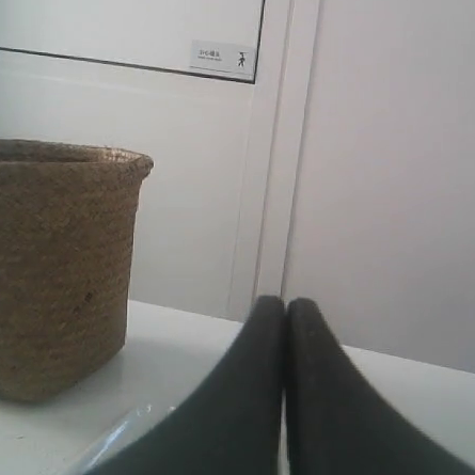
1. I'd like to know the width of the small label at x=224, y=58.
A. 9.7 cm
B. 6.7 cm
B
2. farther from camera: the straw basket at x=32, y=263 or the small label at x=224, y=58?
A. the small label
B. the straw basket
A
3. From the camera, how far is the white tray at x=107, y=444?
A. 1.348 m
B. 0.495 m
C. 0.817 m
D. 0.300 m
B
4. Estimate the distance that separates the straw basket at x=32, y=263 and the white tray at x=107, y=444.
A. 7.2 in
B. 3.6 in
A
